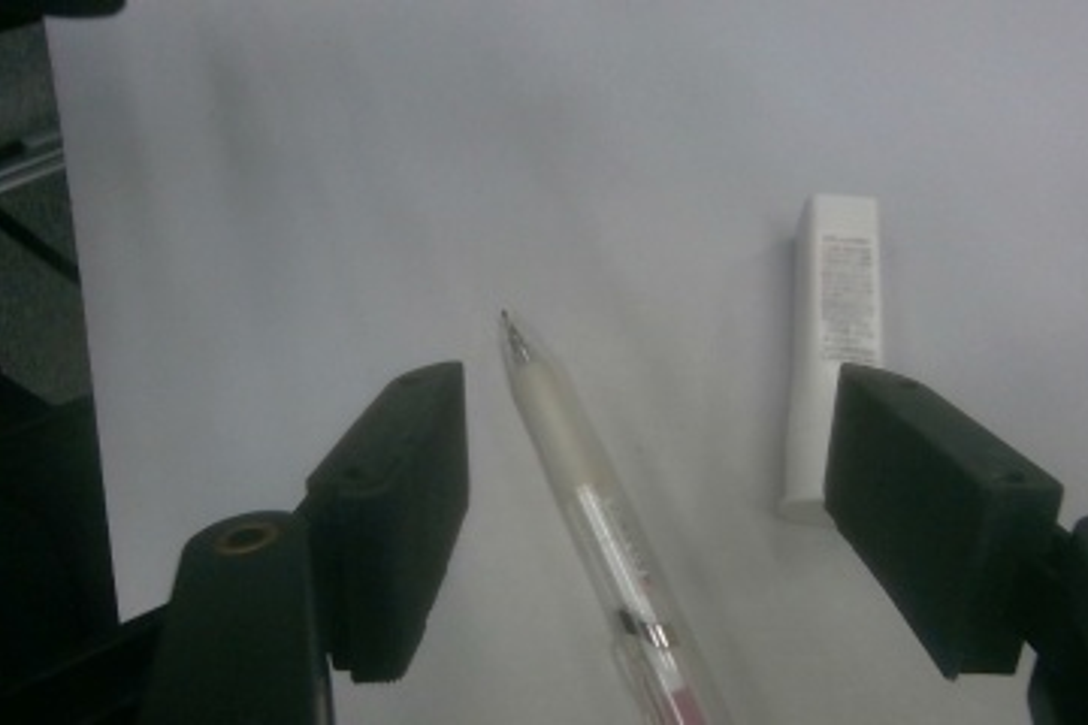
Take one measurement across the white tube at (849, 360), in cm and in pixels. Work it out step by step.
Actual size: about 2.1 cm
Opposite edges: (794, 357), (881, 362)
Size in the image = sqrt((881 - 794)^2 + (362 - 357)^2) = 87 px
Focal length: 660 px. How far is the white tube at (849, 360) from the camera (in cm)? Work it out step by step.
Distance = focal length * actual size / size in the image = 660 * 2.1 / 87 = 15.9 cm
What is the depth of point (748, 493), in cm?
17.0
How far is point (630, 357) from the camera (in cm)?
18.7
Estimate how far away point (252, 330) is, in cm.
20.0
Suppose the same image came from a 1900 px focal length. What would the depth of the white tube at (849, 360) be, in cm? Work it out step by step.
Distance = focal length * actual size / size in the image = 1900 * 2.1 / 87 = 45.9 cm
